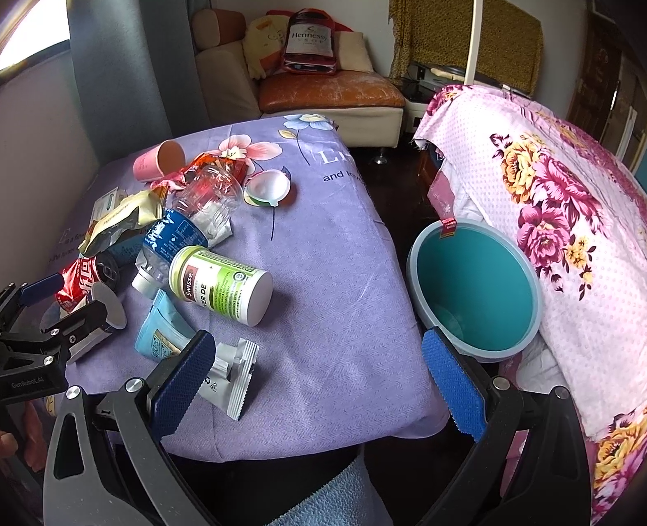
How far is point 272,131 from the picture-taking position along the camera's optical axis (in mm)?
451

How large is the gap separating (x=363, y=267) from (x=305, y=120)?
38.6cm

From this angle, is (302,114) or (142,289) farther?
(302,114)

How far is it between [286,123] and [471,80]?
692mm

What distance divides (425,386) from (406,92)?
5.744 feet

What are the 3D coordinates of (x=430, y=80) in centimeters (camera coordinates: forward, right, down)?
(128.1, 73.6, -123.8)

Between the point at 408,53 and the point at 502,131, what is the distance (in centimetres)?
117.2

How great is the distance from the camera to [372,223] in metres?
0.294

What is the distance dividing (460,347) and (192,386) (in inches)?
10.74

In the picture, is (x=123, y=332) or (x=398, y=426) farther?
(x=123, y=332)

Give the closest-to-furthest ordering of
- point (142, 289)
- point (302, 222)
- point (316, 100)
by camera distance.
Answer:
point (142, 289)
point (302, 222)
point (316, 100)

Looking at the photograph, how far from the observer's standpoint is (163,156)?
32.5cm

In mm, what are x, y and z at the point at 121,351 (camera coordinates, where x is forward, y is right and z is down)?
(194, -216, 96)

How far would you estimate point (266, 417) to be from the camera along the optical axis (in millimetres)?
172

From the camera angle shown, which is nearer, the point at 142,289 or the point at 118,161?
the point at 142,289

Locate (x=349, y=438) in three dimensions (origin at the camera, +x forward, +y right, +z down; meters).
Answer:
(0.163, 0.021, 0.137)

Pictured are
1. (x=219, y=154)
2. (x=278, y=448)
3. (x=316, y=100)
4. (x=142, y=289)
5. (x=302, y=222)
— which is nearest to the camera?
(x=278, y=448)

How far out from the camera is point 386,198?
1.113 meters

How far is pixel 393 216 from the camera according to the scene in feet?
3.443

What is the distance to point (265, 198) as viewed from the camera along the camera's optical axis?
0.321 meters

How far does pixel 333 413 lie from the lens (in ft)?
0.574

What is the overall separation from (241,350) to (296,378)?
52 millimetres

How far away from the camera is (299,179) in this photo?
0.350 metres
